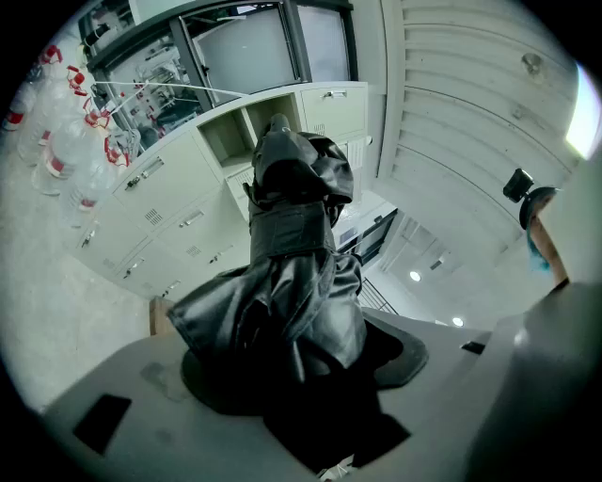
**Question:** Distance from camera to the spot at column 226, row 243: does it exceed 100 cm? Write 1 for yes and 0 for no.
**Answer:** 0

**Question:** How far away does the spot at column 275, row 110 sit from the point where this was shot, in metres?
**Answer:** About 0.638 m.

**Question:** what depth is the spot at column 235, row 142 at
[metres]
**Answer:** About 0.754 m.

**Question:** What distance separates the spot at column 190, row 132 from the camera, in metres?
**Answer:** About 0.358 m.

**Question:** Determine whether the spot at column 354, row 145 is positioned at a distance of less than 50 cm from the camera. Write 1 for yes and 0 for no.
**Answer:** 0

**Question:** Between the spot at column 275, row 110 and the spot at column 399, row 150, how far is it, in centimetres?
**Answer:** About 167.8 cm.

